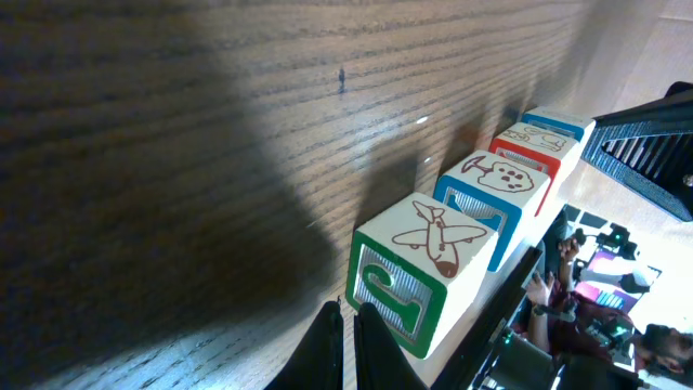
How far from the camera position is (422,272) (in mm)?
84

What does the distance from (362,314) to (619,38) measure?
42.0 cm

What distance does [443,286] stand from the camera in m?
0.081

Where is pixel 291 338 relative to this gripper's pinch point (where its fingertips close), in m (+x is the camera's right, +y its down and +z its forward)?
(-0.015, 0.005, 0.000)

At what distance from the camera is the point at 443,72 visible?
99 millimetres

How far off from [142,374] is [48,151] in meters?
0.043

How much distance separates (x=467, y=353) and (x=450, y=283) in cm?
37.8

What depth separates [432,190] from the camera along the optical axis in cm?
12.9

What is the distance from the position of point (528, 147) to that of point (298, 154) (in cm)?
11.8

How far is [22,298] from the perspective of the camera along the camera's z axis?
0.137 ft

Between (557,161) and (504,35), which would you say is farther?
(557,161)

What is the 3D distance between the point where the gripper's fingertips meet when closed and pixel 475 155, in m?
0.083

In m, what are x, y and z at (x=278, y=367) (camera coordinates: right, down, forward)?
(-0.019, 0.048, 0.097)

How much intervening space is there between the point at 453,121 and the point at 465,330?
0.323 meters

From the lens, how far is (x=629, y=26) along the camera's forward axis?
1.187 ft

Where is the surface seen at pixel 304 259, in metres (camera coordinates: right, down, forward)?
(-0.011, 0.015, 0.084)

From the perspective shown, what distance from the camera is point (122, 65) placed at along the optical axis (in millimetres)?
40

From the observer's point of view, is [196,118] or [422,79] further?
[422,79]

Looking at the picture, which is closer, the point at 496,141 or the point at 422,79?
the point at 422,79

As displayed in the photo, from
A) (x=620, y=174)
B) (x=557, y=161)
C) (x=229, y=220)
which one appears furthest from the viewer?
(x=620, y=174)

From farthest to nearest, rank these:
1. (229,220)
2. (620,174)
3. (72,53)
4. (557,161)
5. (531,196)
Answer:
1. (620,174)
2. (557,161)
3. (531,196)
4. (229,220)
5. (72,53)

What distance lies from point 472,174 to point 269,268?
8.1 cm

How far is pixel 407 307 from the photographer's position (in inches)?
3.58

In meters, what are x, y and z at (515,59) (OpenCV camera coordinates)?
(0.067, -0.055, 0.140)

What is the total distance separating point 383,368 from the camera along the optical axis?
6.0cm

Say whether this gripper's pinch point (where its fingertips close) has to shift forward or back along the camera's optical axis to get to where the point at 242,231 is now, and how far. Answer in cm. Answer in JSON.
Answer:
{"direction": "back", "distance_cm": 3.0}

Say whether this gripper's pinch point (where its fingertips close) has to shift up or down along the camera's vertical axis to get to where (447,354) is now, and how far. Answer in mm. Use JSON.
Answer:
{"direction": "down", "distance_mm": 127}
